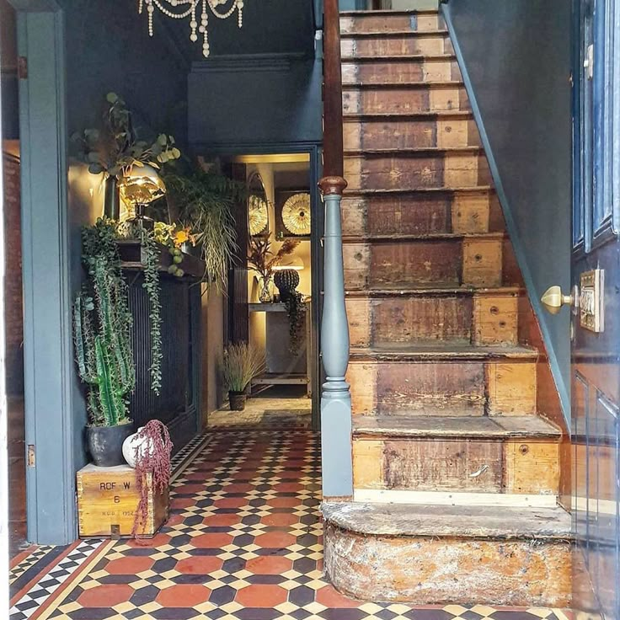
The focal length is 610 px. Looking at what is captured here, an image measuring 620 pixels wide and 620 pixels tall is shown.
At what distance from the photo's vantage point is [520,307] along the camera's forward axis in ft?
7.85

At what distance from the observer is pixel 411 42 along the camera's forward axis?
3.78 metres

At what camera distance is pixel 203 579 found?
2.15 metres

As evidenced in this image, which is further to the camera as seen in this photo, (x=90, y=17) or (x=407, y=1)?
(x=407, y=1)

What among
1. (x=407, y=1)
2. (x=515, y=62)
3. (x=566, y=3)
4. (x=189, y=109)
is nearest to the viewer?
(x=566, y=3)

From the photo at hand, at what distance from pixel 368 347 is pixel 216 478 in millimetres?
1533

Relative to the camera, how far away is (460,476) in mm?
2027

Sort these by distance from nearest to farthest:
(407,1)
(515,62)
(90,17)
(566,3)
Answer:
(566,3) < (515,62) < (90,17) < (407,1)

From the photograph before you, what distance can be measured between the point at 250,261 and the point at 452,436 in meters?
5.80

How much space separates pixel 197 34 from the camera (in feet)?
13.6

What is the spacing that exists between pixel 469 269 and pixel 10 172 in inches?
95.6

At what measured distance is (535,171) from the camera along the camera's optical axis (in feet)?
7.02

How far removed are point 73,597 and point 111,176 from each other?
178 cm

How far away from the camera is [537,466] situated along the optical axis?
197 cm

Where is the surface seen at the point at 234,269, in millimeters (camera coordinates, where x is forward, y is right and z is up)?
(6355, -779, 422)

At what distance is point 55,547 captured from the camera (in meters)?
2.50

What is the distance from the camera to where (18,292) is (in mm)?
3146

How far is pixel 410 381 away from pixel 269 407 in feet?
12.9

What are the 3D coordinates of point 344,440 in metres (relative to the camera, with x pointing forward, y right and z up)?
(2.02, 0.11, -0.43)

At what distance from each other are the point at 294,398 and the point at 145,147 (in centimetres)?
416

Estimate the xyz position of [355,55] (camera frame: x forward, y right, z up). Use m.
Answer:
(3.81, 0.28, 1.58)

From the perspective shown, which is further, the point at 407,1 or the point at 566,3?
the point at 407,1
